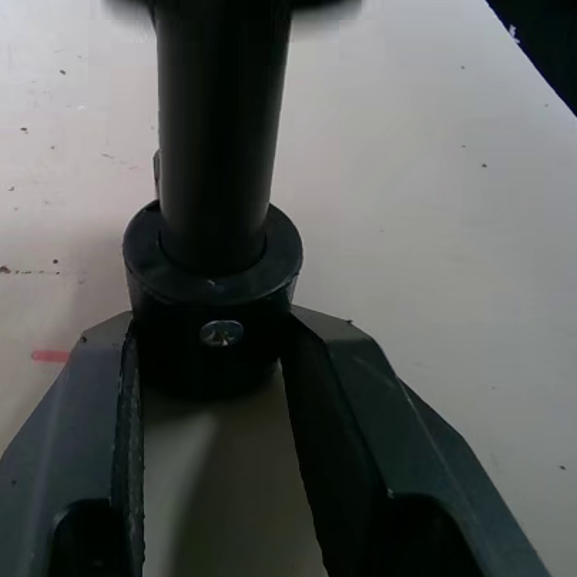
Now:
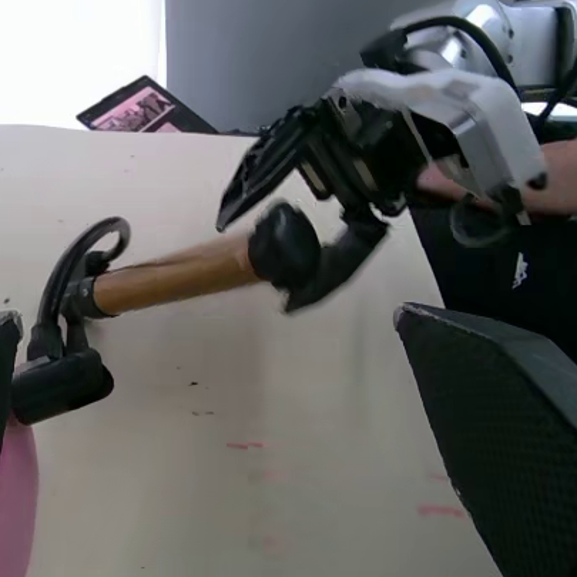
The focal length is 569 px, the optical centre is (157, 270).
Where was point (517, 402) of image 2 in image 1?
on the gripper
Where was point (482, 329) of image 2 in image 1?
on the gripper
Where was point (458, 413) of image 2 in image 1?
on the gripper
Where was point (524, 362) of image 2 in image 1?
on the gripper
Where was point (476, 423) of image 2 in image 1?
on the gripper
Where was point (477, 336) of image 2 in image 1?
on the gripper
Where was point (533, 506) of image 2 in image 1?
on the gripper
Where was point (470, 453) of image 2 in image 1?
on the gripper
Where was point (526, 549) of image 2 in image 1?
on the gripper
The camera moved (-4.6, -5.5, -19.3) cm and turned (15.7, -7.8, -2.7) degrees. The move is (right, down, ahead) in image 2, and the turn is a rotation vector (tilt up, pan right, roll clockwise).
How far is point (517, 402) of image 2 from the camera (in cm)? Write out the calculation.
Same point in image 1: it moves with the camera, so can't triangulate
Depth ≈ 7.0 cm
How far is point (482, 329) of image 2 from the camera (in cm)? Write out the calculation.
Same point in image 1: it moves with the camera, so can't triangulate
Depth ≈ 8.1 cm
